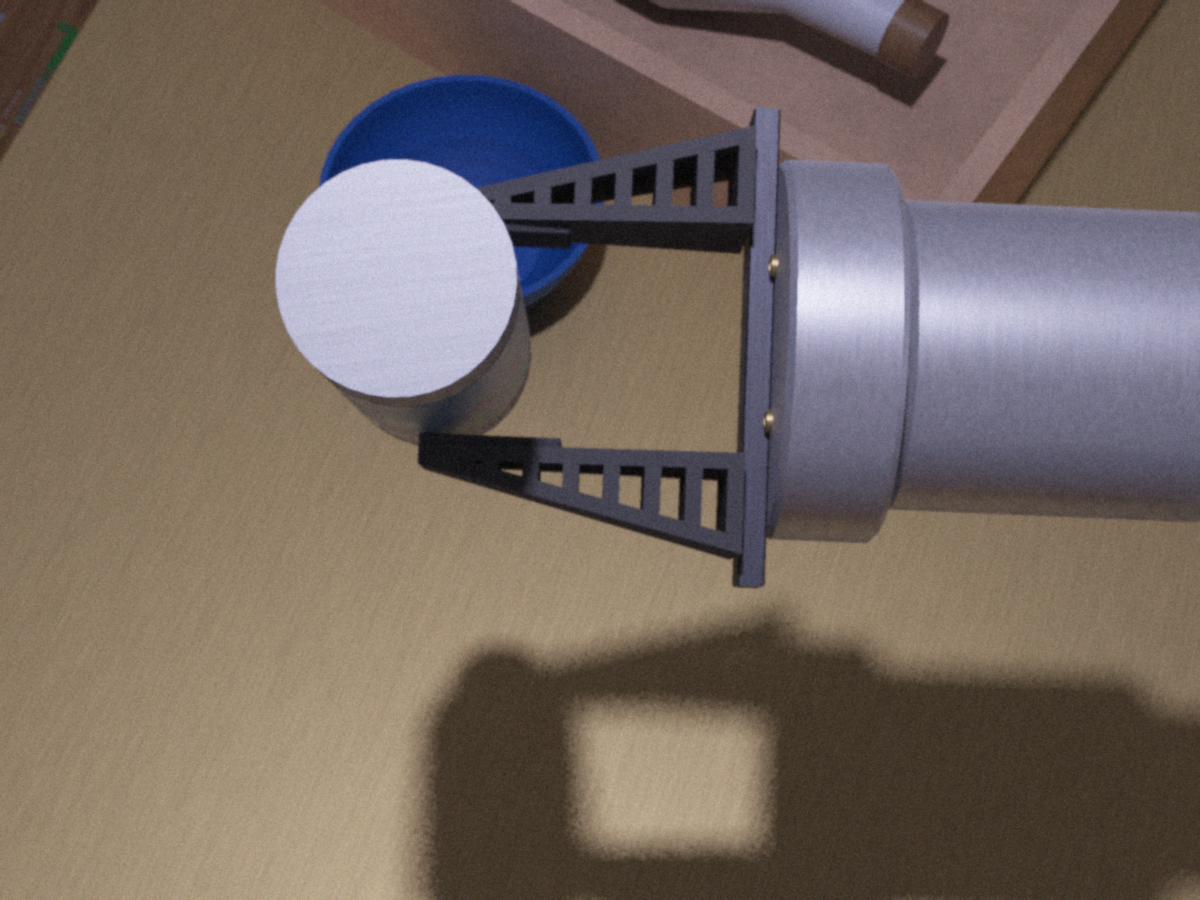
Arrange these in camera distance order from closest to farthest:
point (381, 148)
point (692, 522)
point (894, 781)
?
point (692, 522), point (894, 781), point (381, 148)

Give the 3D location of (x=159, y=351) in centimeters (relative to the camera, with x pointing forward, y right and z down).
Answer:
(77.4, -18.0, -4.0)

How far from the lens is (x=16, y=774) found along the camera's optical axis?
69.1 cm

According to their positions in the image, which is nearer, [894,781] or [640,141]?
[894,781]

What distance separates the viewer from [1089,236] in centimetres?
39.6

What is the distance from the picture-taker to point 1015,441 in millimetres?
390

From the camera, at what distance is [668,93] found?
746 millimetres

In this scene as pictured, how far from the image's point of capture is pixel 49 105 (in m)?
0.832

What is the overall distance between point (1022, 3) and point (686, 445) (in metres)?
0.274

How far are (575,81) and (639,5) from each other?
0.307 ft

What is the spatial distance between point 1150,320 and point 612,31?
16.14 inches

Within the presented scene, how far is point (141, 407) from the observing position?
762 millimetres

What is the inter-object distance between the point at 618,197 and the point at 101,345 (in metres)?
0.422

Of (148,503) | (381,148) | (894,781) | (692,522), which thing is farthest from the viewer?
(381,148)

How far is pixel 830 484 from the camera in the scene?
0.389m

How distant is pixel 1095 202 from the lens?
808 millimetres

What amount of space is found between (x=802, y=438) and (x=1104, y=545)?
38.7 centimetres

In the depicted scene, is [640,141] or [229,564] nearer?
[229,564]

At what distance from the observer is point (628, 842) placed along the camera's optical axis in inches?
26.76

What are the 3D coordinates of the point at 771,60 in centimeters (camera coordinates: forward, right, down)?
(84.0, 7.6, -17.3)

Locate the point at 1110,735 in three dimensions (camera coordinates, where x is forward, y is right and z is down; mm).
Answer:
(698, 189, 106)

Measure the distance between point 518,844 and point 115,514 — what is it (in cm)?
20.7

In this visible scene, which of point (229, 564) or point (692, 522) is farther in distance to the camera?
point (229, 564)
